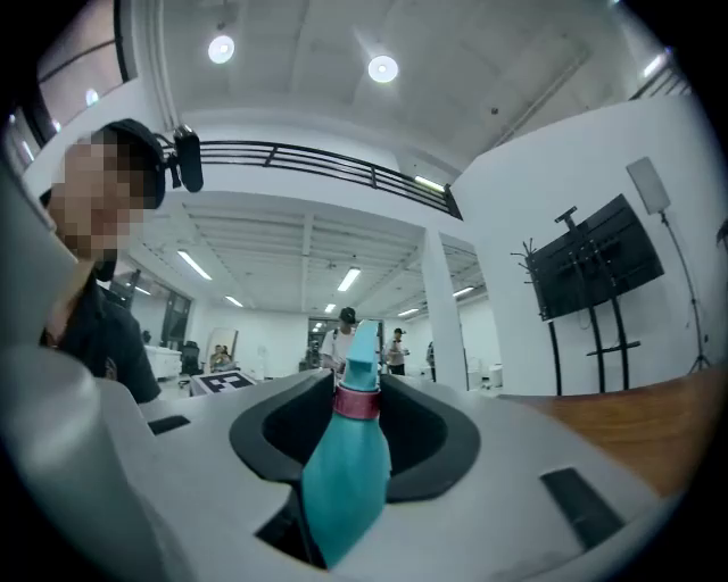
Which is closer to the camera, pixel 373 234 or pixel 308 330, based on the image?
pixel 373 234

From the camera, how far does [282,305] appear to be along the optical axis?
212.77 inches

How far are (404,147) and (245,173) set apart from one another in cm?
302.9

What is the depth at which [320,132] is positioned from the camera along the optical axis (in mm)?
2676

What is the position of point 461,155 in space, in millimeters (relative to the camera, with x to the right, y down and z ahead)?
(2422, -3163, 3146)

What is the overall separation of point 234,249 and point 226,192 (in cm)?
141.6

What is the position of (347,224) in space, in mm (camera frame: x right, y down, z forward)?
(-164, -844, 2220)

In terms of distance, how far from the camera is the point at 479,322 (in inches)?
163.07

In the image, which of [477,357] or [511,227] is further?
[477,357]

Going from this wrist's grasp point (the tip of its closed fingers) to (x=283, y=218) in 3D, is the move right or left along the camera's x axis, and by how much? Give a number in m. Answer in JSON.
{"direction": "left", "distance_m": 0.996}

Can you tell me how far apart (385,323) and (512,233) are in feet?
14.858

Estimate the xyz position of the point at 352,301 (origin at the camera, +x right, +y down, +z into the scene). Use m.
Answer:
(-0.234, 0.435, 5.148)

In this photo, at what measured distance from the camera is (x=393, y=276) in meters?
3.468

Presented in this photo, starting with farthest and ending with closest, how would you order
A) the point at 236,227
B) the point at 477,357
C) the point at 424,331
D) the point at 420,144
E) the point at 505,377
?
the point at 424,331 > the point at 477,357 > the point at 420,144 > the point at 236,227 > the point at 505,377

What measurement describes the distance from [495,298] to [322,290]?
3681mm

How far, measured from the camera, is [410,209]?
2142mm

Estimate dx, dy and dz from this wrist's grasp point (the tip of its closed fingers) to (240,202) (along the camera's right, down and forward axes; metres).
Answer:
(-1.366, -1.029, 1.525)

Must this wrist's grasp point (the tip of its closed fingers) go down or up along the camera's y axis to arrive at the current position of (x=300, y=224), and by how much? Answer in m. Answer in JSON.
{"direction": "up", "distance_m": 0.914}

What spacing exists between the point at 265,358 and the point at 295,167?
565.5 cm

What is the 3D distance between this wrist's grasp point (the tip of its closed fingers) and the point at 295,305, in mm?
5757

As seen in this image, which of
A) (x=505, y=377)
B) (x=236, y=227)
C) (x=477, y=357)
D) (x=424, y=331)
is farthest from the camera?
(x=424, y=331)

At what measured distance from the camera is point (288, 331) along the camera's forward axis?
18.456 feet

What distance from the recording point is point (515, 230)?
1.604 m

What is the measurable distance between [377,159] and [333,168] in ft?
4.332

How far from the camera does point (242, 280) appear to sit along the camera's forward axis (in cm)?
374.3

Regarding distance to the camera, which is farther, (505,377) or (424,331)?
(424,331)

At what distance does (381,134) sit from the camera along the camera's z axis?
282.4cm
